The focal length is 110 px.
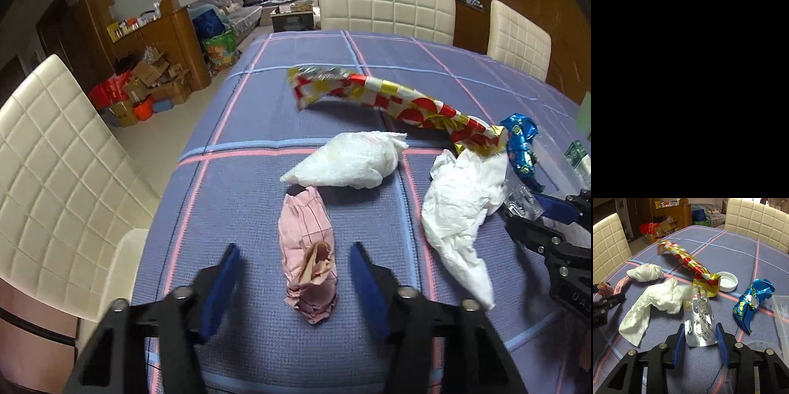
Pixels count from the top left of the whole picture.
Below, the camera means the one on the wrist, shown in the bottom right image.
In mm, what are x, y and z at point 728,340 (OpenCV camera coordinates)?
(33, 40, 83)

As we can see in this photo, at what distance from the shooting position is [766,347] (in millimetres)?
99

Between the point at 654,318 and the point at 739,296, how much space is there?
134 mm

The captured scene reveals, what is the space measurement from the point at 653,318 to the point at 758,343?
0.487 feet

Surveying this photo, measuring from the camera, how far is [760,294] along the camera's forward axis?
119mm

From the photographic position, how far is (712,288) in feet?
0.477

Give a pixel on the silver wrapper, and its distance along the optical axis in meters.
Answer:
(699, 321), 0.117 meters

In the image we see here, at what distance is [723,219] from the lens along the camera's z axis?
311.3 cm

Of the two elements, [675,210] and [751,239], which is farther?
[675,210]

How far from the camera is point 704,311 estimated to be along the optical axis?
0.123m

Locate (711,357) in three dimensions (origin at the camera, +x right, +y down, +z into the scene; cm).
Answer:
(2.2, 7.0, 10.4)

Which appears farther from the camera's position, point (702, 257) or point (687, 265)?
point (702, 257)

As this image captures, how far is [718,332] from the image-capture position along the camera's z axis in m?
0.102

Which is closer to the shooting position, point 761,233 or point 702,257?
point 702,257

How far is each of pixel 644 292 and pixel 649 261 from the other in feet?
0.465

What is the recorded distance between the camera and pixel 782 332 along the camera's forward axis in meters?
0.098

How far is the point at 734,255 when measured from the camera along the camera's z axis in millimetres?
238

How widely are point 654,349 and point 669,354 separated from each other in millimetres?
13
